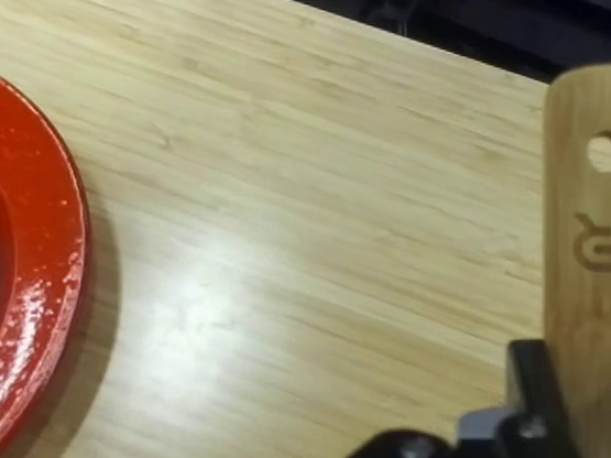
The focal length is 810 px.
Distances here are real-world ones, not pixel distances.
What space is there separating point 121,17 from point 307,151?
13.0 centimetres

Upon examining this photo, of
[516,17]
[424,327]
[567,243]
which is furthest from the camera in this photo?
[516,17]

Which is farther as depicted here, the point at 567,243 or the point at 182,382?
the point at 182,382

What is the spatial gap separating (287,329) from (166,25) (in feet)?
0.612

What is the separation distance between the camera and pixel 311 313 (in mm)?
362

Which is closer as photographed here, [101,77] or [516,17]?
[101,77]

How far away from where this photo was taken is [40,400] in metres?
0.346

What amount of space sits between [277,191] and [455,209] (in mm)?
84

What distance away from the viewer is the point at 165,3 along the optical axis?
460mm

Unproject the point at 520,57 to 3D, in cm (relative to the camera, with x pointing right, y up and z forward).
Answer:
(13.5, 10.9, 50.4)

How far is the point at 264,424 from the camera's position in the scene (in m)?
0.340

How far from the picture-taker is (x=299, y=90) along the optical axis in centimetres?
42.3

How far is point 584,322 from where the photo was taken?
0.492 ft

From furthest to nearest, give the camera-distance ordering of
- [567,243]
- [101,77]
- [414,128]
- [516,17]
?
[516,17], [101,77], [414,128], [567,243]

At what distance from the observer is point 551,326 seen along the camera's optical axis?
152 millimetres

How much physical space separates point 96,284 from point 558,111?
27.5 cm

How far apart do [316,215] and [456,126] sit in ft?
0.276

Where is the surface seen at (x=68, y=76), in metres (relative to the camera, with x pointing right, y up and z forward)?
(-0.115, 0.075, 0.443)

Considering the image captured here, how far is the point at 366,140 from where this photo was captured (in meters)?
0.404

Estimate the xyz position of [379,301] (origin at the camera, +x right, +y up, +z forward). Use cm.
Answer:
(3.3, -3.2, 36.1)

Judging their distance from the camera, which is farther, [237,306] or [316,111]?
[316,111]

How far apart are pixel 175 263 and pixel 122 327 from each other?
0.036 meters

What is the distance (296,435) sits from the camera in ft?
1.101
